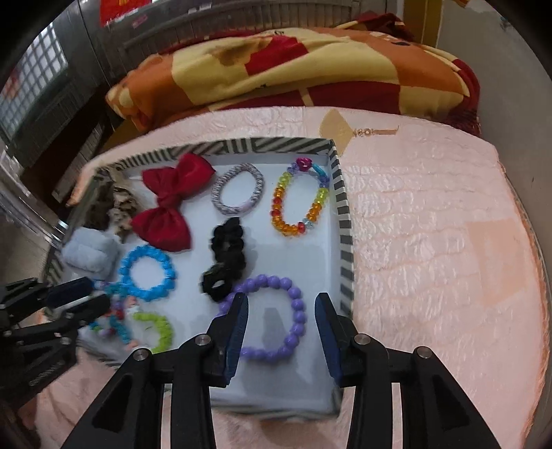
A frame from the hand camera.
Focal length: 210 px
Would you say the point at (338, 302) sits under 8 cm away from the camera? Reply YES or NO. NO.
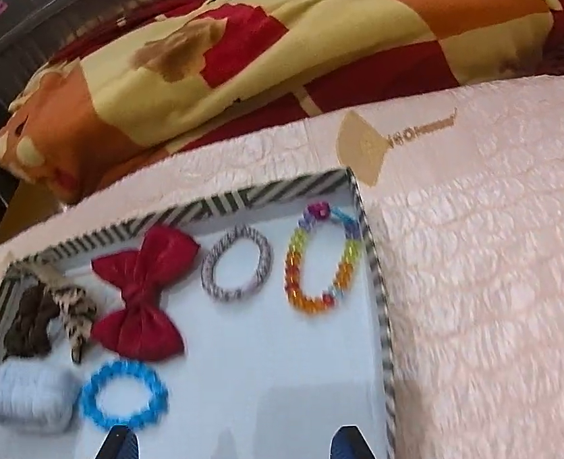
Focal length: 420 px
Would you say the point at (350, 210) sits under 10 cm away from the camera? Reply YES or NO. NO.
